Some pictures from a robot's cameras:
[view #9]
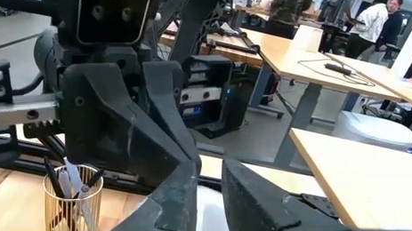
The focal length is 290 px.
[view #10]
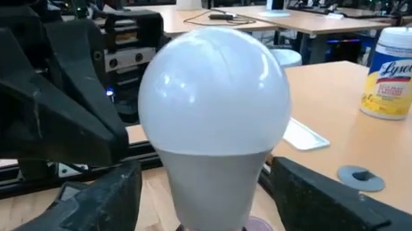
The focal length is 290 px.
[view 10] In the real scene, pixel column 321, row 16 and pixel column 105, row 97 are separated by 10.1 ft, point to point.
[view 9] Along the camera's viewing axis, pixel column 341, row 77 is 6.3 ft out.
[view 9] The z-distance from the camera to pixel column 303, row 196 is 2.0 ft.
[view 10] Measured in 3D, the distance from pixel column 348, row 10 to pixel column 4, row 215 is 11.0 ft.
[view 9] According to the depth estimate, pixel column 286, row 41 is 9.5 ft from the camera.
